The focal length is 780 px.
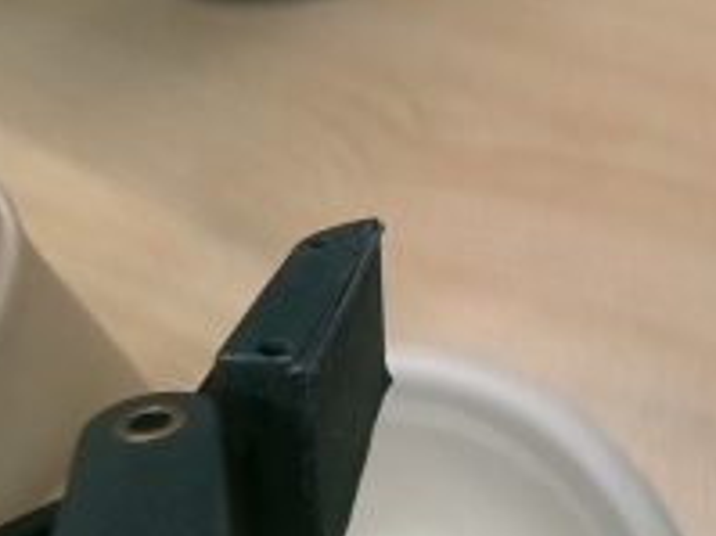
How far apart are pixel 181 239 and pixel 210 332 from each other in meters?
0.043

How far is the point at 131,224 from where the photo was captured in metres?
0.285

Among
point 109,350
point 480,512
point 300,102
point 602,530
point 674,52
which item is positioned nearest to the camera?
point 602,530

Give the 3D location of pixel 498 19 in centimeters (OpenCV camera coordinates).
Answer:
(5.3, -9.3, 28.5)

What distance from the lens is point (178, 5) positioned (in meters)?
0.364

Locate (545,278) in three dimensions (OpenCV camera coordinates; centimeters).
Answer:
(5.2, 0.3, 21.2)

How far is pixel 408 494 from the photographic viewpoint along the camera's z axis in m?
0.173

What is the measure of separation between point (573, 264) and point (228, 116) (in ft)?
0.496

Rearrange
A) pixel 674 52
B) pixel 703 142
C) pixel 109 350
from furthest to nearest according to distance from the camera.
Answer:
pixel 674 52 > pixel 703 142 > pixel 109 350

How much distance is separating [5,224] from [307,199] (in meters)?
0.113

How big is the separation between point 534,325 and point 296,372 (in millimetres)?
143

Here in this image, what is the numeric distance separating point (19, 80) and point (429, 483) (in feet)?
0.933

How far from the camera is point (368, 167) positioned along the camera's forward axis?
26.2cm

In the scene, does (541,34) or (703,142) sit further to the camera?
(541,34)

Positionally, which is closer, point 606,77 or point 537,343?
point 537,343

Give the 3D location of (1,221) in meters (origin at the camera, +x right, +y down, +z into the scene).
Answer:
(-0.069, -0.010, 0.170)

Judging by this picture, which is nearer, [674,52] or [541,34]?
[674,52]

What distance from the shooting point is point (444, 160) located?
0.252 meters

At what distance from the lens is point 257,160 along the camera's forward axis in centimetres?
28.3

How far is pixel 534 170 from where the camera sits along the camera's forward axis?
9.29 inches

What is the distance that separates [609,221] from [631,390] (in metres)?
0.053

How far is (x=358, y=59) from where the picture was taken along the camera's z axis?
298mm

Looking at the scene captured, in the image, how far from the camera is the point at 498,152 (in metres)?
0.245
